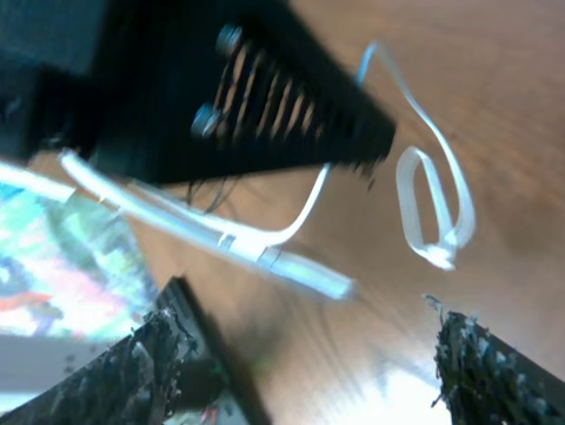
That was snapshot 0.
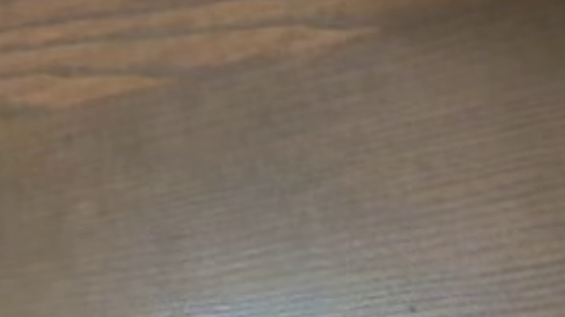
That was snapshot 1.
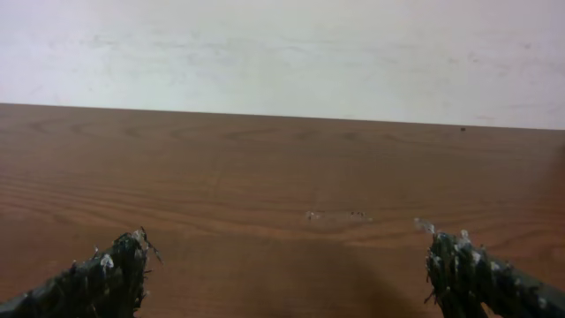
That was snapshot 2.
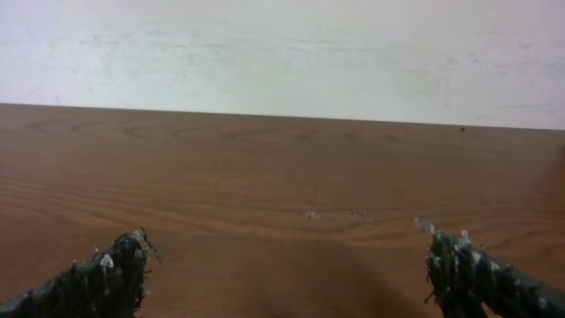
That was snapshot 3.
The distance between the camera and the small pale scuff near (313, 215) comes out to 35.7 centimeters.
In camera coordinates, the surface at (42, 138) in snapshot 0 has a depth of 7.3 centimeters.
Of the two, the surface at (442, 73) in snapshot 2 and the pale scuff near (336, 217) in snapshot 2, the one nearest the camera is the pale scuff near (336, 217) in snapshot 2.
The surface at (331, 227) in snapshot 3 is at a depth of 34.0 centimeters.
